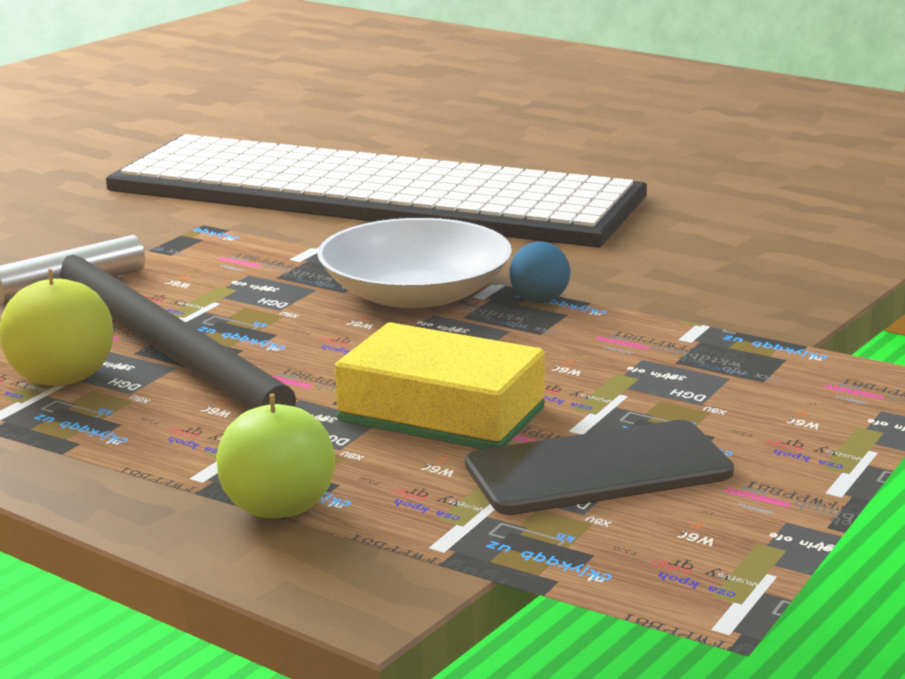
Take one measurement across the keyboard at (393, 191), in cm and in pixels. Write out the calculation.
Real span ~ 43.3 cm
Edges: (129, 164), (628, 215)
Span in the image = sqrt((628 - 129)**2 + (215 - 164)**2) = 502 px
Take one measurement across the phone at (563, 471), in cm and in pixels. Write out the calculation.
Real span ~ 14.3 cm
Edges: (477, 484), (719, 448)
Span in the image = sqrt((719 - 477)**2 + (484 - 448)**2) = 245 px
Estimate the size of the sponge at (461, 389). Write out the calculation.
Real span ~ 12.9 cm
Edges: (335, 368), (543, 404)
Span in the image = sqrt((543 - 335)**2 + (404 - 368)**2) = 211 px
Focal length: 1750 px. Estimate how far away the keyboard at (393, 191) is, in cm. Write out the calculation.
Distance = focal length * real span / span in the image = 1750 * 43.3 / 502 = 150.9 cm
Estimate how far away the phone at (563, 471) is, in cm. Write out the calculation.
Distance = focal length * real span / span in the image = 1750 * 14.3 / 245 = 102.1 cm
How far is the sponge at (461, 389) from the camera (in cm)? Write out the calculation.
Distance = focal length * real span / span in the image = 1750 * 12.9 / 211 = 107.0 cm
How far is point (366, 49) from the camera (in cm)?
192.9
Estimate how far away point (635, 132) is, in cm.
161.8
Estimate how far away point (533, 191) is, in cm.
140.7
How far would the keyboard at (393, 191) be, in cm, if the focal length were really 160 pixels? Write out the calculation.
Distance = focal length * real span / span in the image = 160 * 43.3 / 502 = 13.8 cm
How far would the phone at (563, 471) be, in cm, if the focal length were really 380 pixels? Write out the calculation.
Distance = focal length * real span / span in the image = 380 * 14.3 / 245 = 22.2 cm
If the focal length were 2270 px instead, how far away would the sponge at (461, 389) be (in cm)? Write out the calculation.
Distance = focal length * real span / span in the image = 2270 * 12.9 / 211 = 138.8 cm
